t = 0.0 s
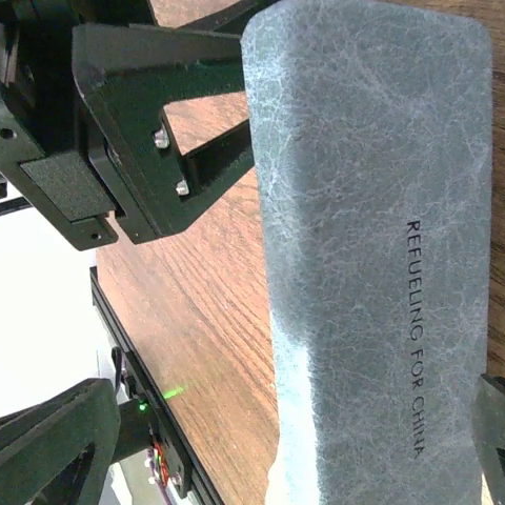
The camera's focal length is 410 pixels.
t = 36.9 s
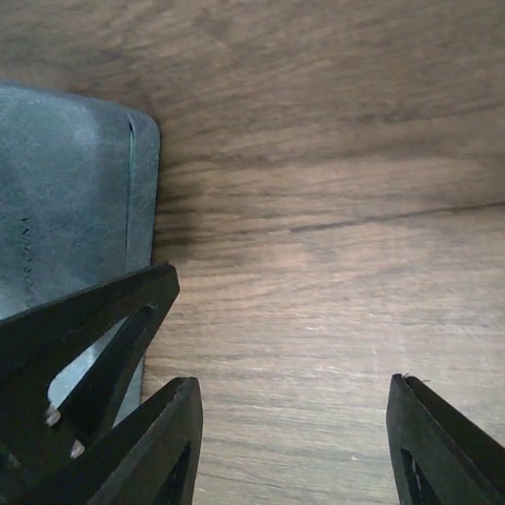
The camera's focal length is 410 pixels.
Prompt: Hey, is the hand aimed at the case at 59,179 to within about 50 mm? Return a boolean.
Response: false

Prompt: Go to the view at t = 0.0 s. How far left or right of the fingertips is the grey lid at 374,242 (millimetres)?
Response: Something like 18 mm to the right.

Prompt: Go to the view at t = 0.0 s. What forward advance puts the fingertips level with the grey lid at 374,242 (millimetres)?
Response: The grey lid at 374,242: 15 mm.

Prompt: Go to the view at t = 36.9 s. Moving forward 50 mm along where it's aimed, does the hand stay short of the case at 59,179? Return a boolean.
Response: true

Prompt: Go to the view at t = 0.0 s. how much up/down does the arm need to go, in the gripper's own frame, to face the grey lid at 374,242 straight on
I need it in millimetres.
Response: Offset is 34 mm up.

